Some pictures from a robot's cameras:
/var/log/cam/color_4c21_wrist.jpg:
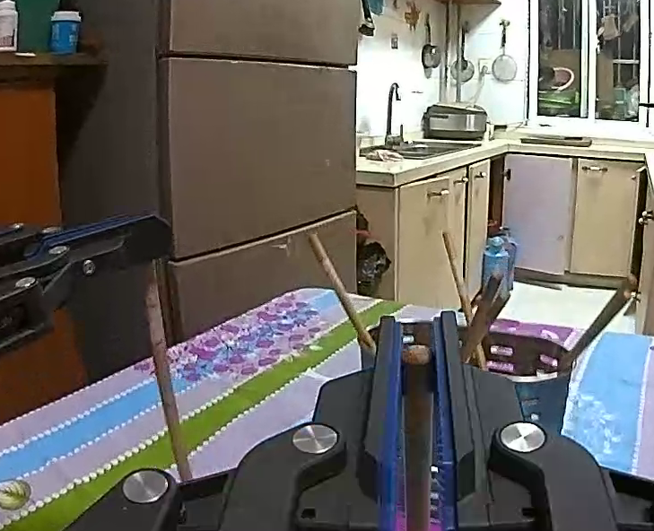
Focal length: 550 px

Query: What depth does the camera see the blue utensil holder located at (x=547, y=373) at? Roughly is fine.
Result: 0.35 meters
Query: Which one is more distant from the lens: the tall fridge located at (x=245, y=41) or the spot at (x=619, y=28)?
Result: the spot at (x=619, y=28)
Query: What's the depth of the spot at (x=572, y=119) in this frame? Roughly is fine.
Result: 3.17 meters
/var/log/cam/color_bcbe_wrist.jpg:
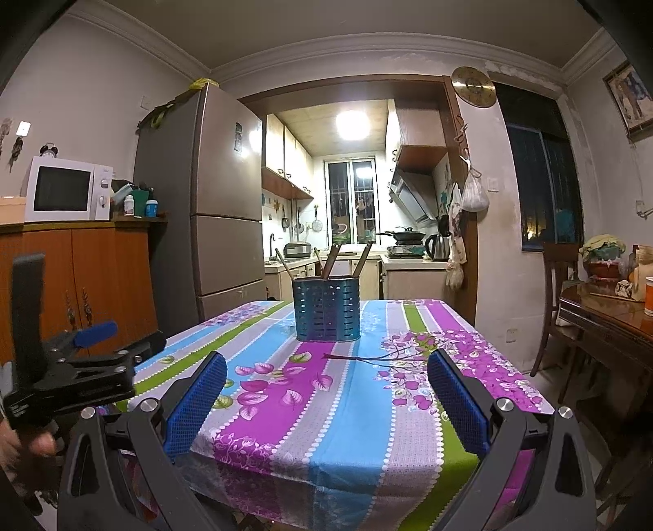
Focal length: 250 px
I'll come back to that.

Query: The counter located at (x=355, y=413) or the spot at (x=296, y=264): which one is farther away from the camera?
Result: the spot at (x=296, y=264)
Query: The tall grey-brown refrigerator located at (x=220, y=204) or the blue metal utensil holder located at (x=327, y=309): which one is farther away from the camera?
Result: the tall grey-brown refrigerator
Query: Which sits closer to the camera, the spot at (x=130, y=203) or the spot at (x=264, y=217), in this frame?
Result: the spot at (x=130, y=203)
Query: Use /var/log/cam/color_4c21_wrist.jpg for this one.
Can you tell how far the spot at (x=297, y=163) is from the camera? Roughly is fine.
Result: 1.16 meters
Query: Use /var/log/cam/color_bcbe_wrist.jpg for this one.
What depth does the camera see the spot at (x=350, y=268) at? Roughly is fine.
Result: 3.26 meters
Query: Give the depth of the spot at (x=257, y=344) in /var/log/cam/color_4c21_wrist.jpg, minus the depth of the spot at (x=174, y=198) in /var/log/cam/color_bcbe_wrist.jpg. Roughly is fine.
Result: -0.25 meters
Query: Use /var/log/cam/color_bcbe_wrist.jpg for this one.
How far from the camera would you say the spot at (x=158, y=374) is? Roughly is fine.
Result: 0.37 meters
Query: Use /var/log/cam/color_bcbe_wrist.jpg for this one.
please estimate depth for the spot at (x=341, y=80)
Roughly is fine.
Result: 1.34 meters
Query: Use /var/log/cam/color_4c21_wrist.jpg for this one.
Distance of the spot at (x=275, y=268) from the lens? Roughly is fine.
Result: 1.15 meters
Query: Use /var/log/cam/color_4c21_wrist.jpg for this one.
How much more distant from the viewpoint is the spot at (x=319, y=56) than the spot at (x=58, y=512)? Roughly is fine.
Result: 0.75 meters
